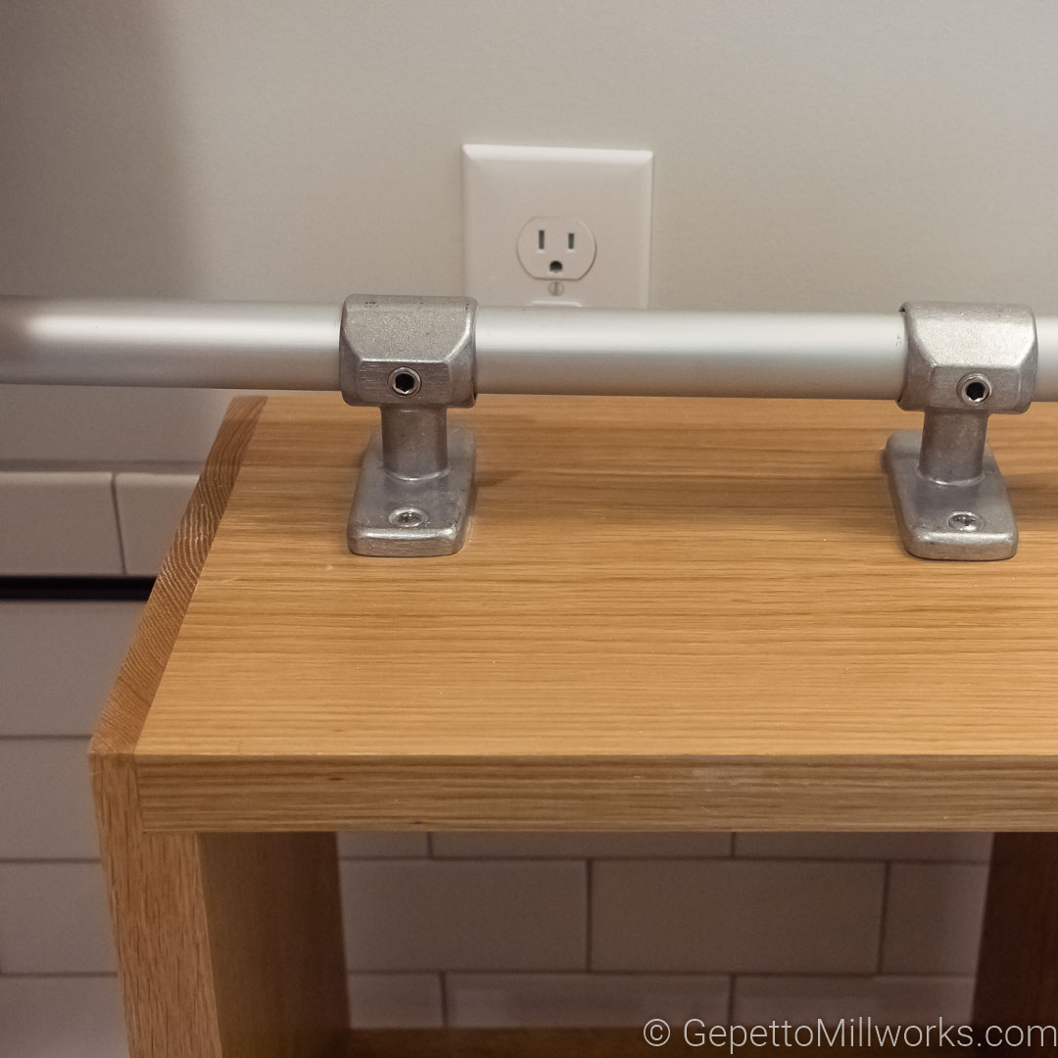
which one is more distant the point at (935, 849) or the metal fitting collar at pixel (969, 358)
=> The point at (935, 849).
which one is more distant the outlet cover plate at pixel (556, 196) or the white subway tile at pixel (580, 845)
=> The white subway tile.
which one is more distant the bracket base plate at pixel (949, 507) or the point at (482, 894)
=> The point at (482, 894).
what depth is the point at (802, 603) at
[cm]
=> Approximately 65.6 centimeters.
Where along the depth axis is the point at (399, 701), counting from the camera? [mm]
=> Approximately 615 millimeters.
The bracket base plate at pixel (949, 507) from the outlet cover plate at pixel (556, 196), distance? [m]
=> Approximately 0.210 meters.
